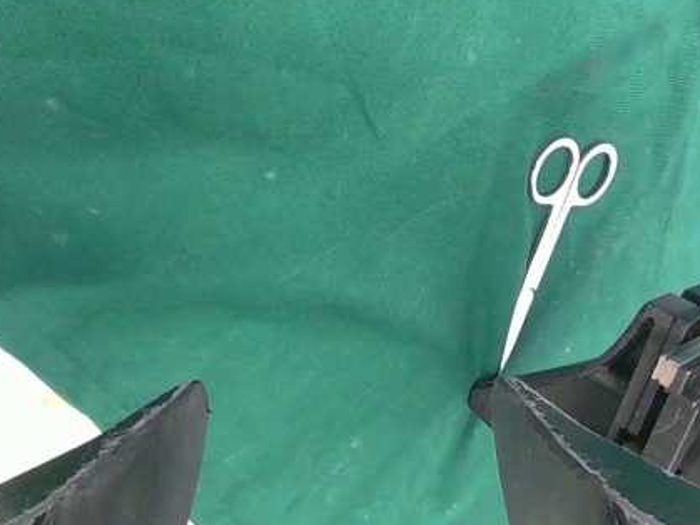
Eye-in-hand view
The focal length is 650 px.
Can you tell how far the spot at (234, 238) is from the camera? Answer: Roughly 7.7 in.
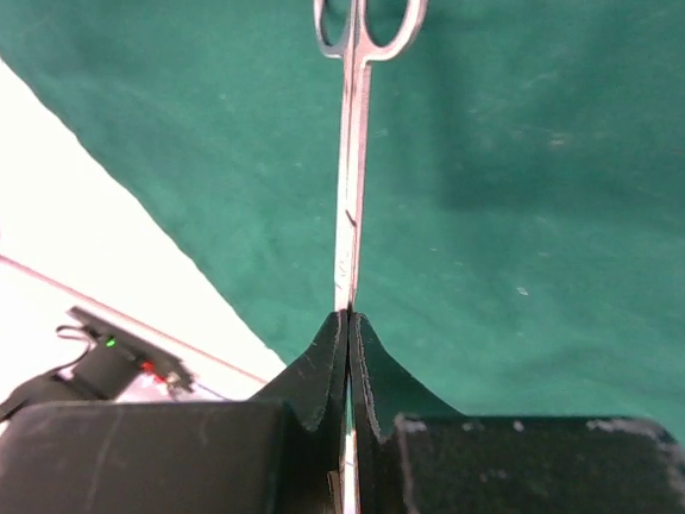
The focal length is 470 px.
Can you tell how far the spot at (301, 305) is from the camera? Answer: Roughly 10.7 in.
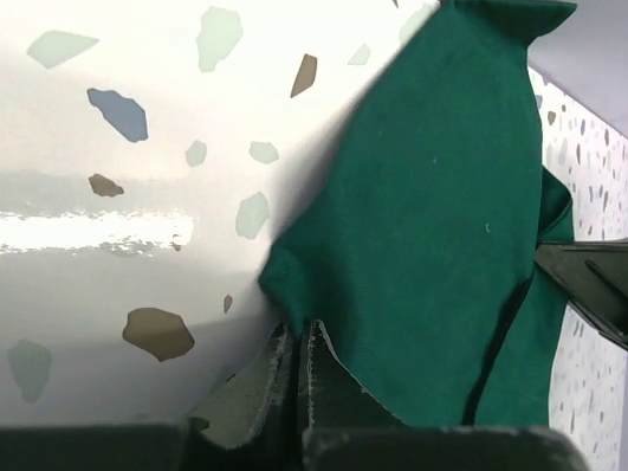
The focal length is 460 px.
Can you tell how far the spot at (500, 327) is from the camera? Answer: Roughly 10.6 in.
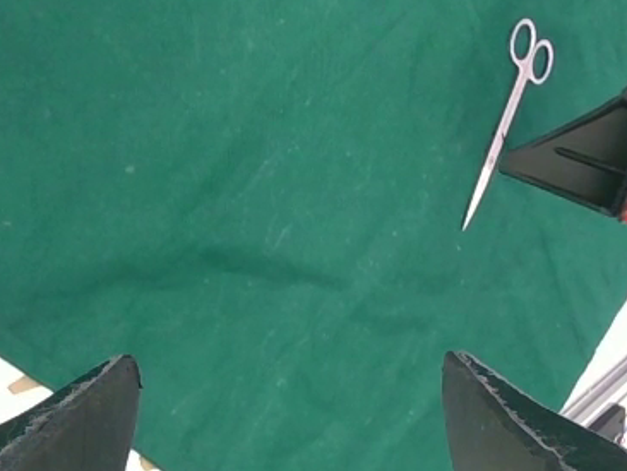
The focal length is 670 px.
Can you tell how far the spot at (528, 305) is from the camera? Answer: Roughly 19.5 in.
